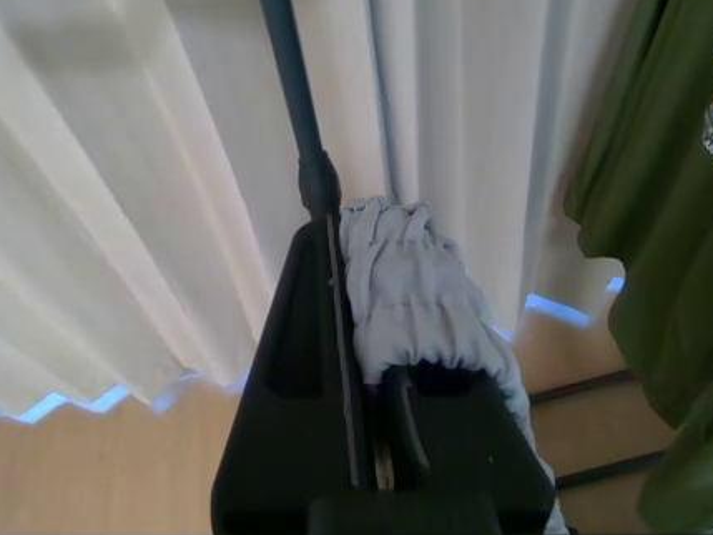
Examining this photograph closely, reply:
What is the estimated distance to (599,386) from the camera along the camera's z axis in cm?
112.1

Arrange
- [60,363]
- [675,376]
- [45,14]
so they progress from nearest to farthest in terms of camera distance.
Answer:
[45,14]
[675,376]
[60,363]

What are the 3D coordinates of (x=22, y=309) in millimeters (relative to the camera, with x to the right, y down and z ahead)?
(-565, 72, 854)

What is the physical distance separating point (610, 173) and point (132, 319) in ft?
2.696

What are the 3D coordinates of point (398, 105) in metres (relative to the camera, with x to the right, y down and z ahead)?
(0.044, -0.182, 0.603)

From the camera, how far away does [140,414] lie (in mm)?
1194

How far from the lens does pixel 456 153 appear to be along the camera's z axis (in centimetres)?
73.5

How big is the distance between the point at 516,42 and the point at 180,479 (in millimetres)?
1016

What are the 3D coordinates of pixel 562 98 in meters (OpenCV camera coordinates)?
(0.252, -0.209, 0.683)

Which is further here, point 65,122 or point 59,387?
point 59,387

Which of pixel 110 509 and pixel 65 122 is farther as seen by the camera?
pixel 110 509

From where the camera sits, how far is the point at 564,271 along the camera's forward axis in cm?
106.0

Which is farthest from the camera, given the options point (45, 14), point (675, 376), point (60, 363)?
point (60, 363)

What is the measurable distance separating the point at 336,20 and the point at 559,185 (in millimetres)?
463

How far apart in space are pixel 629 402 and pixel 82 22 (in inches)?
44.07

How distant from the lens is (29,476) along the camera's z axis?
1.144 meters

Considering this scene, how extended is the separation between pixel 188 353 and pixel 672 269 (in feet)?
2.792

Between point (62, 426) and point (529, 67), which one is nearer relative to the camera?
point (529, 67)

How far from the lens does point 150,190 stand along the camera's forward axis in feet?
2.331

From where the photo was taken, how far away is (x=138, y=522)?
3.486 feet

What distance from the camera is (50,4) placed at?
1.585ft

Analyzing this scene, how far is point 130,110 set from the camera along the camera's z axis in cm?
61.1

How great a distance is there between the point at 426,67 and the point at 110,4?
1.093 ft
